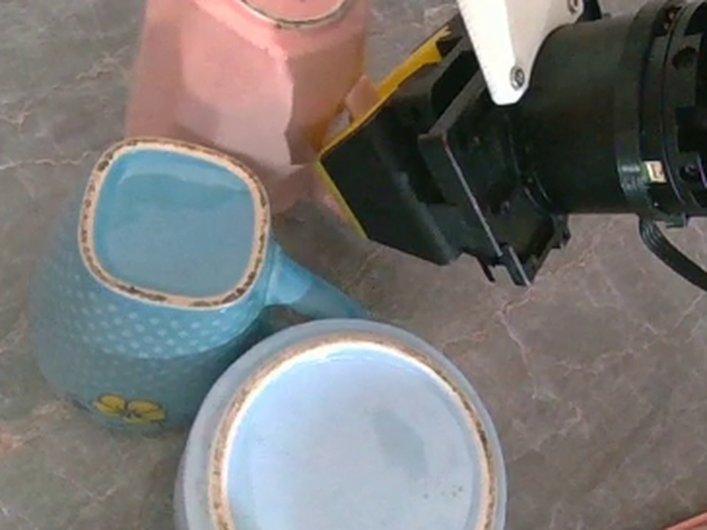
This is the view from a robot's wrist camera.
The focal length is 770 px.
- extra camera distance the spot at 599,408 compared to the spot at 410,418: 12.5 centimetres
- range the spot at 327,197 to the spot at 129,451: 12.5 centimetres
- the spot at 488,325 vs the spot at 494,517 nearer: the spot at 494,517
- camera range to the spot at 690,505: 35.9 centimetres
